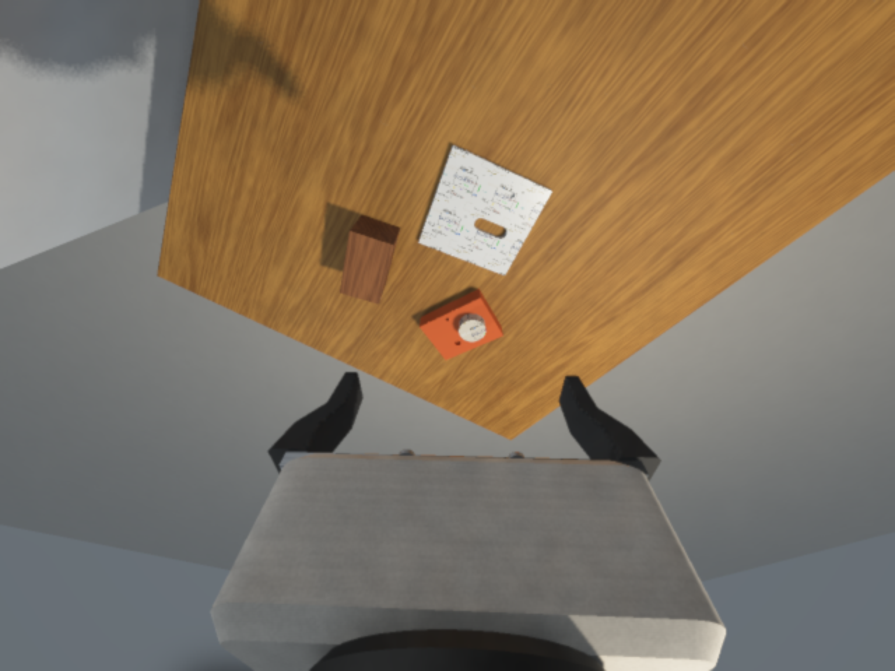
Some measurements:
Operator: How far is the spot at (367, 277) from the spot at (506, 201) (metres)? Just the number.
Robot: 0.193
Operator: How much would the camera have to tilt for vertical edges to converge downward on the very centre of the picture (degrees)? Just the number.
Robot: 38
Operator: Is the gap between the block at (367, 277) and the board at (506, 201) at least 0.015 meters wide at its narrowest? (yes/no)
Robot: yes
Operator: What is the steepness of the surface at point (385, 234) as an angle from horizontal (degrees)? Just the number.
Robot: 89
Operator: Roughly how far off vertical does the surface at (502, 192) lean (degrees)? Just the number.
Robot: 89
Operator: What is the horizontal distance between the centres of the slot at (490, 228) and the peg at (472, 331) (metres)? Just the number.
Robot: 0.138
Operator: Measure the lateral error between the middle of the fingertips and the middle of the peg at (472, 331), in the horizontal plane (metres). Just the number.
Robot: 0.169
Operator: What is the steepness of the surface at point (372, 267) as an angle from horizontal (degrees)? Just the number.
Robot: 0
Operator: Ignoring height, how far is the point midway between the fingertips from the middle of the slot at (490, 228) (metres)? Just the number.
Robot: 0.054
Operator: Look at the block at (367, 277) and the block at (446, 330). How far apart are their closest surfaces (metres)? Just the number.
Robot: 0.076
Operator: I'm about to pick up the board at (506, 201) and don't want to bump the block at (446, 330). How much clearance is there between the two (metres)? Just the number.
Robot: 0.036
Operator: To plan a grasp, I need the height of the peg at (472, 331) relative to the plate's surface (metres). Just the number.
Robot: 0.017
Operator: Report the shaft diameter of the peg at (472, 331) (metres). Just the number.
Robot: 0.039
